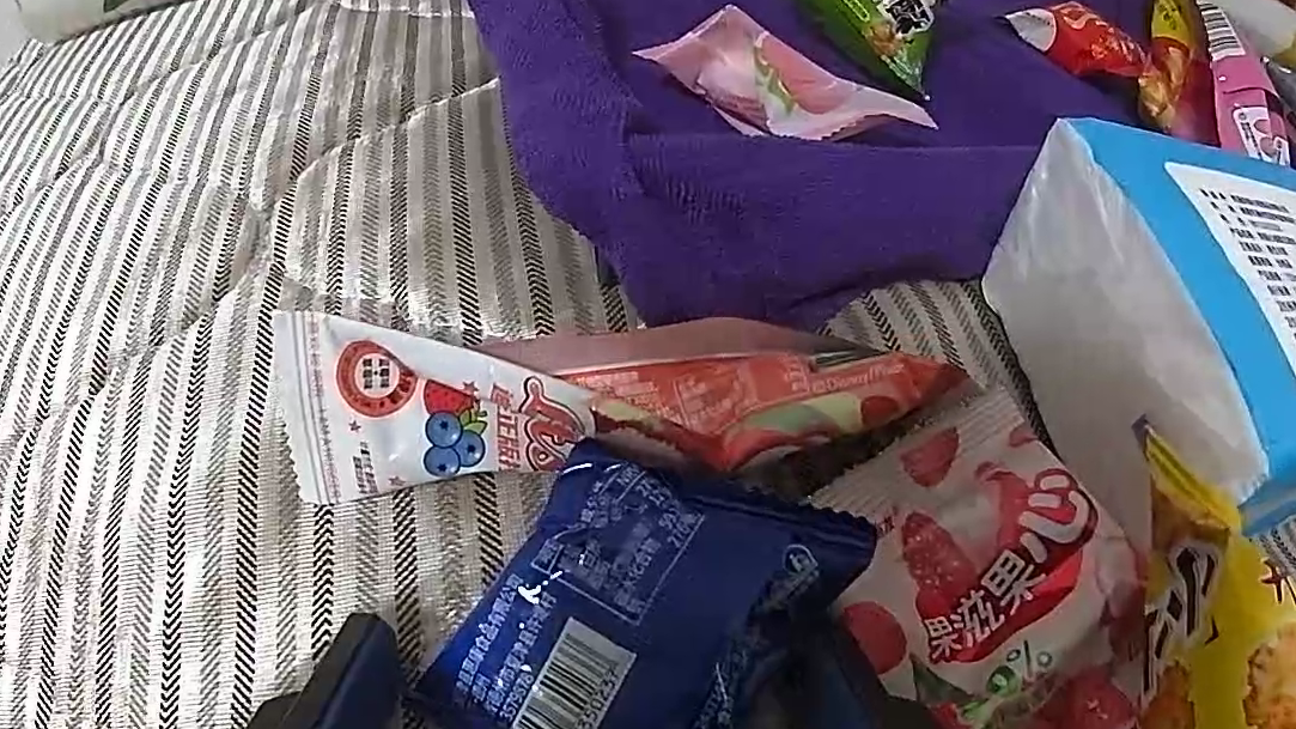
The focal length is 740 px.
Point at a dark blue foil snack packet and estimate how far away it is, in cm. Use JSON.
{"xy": [609, 669], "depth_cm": 10.4}
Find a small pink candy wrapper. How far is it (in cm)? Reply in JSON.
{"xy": [756, 80], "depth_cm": 16.1}
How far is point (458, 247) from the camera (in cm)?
17.0
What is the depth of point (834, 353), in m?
0.124
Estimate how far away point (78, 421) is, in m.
0.141
